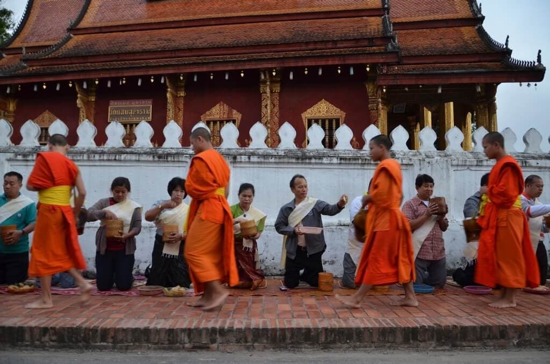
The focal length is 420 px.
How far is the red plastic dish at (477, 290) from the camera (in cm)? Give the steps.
Opposite edges: (464, 290), (492, 290)
Physical size ≈ 30.7 cm
Size in the image = 492 - 464 = 28 px
Depth = focal length · physical size / size in the image = 420 · 30.7 / 28 = 460.5 cm
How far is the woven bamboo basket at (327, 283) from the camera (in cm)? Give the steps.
Opposite edges: (325, 272), (325, 291)
Physical size ≈ 21.7 cm
Size in the image = 291 - 272 = 19 px
Depth = focal length · physical size / size in the image = 420 · 21.7 / 19 = 479.7 cm
